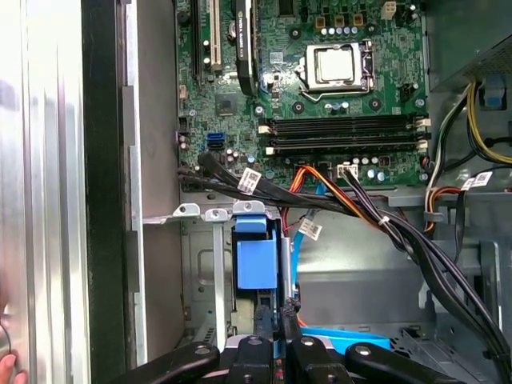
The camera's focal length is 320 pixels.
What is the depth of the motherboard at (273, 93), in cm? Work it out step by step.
True size ≈ 24.3 cm
Endpoints: (178, 93), (426, 93)
Apparent size = 426 − 178 = 248 px
Depth = focal length × true size / apparent size = 320 × 24.3 / 248 = 31.4 cm
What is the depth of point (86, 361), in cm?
33.5
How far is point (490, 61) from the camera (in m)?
0.248
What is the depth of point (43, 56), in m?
0.341
